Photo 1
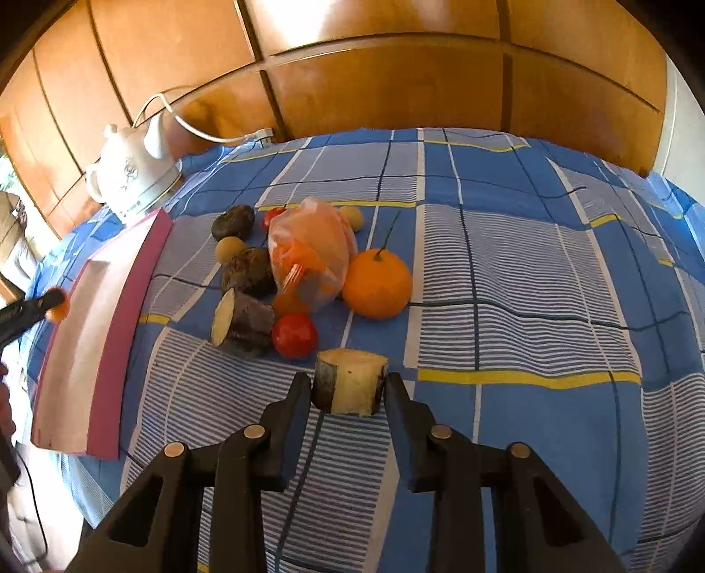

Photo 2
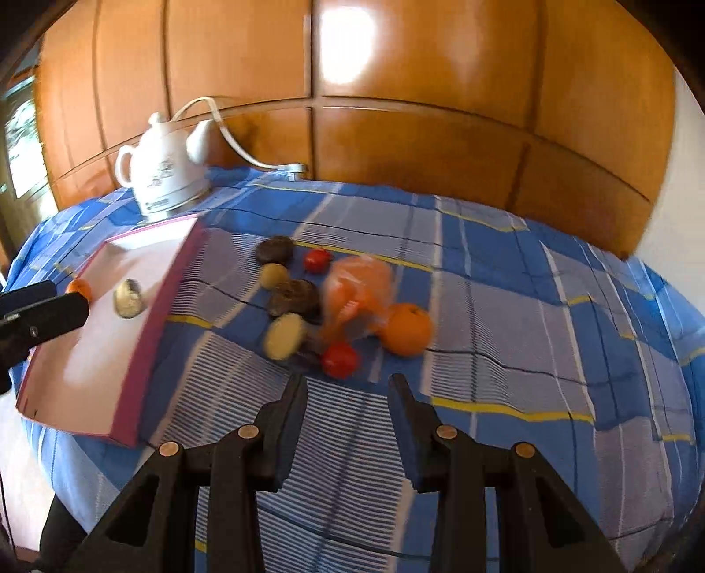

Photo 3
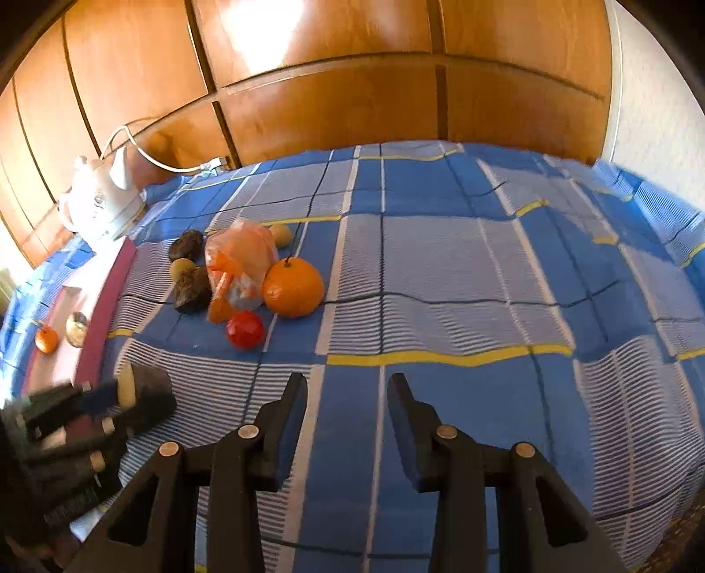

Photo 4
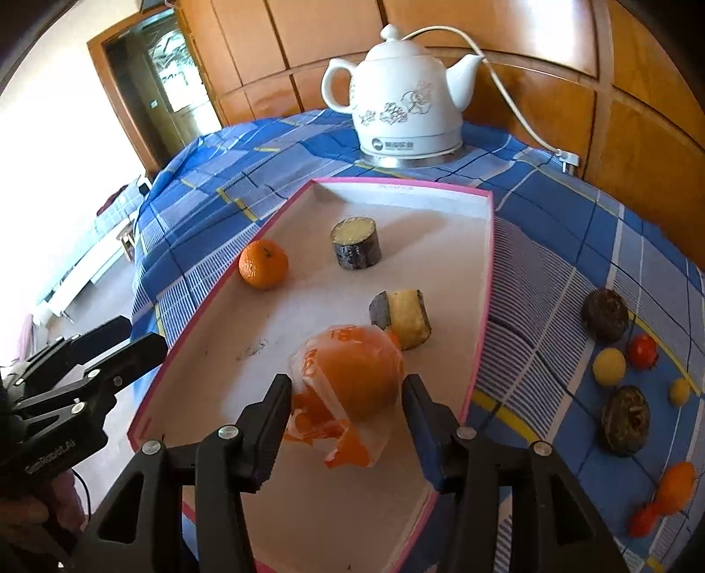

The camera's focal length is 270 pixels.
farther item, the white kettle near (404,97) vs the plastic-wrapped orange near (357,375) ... The white kettle.
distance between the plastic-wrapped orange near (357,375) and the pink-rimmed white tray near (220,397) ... 12.2 centimetres.
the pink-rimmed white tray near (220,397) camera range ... 16.9 centimetres.
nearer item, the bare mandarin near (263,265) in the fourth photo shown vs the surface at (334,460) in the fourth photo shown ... The surface at (334,460) in the fourth photo shown.
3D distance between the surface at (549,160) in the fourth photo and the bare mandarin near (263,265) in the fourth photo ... 42.1 centimetres.
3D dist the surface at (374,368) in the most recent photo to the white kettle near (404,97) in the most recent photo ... 29.6 centimetres.
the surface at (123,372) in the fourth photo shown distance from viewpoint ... 9.7 centimetres.
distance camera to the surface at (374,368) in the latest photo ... 10.2 centimetres.
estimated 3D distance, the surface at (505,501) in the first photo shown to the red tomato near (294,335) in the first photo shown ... 12.5 centimetres.
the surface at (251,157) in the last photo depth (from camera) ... 49.1 centimetres.
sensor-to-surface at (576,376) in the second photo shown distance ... 18.6 centimetres.
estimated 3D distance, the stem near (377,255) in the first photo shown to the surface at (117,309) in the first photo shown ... 21.7 centimetres.
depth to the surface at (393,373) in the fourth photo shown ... 10.8 centimetres.
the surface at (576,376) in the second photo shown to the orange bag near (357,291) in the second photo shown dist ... 22.8 centimetres.
